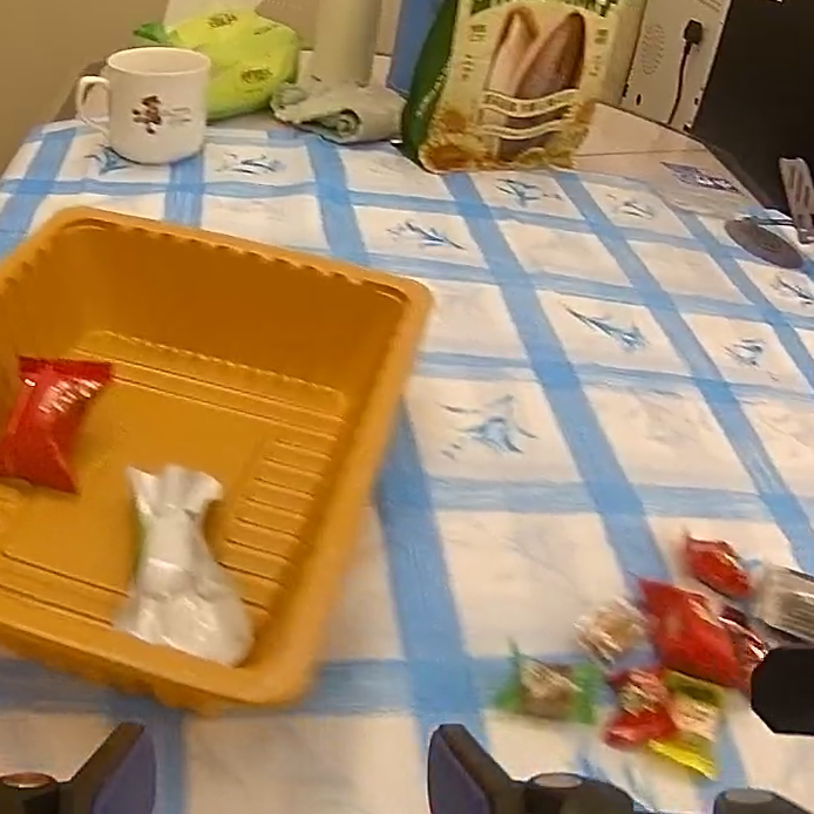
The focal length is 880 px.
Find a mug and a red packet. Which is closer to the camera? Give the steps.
Mug: at (147, 104), depth ≈ 61.7 cm
Red packet: at (47, 421), depth ≈ 38.5 cm
Comparison: 38.5 < 61.7
Closer: red packet
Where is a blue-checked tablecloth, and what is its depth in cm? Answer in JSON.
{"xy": [610, 351], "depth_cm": 53.9}
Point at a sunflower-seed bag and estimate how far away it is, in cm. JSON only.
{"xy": [522, 58], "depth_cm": 64.6}
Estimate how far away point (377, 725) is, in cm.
33.1
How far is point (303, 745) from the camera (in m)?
0.321
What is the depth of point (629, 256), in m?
0.645
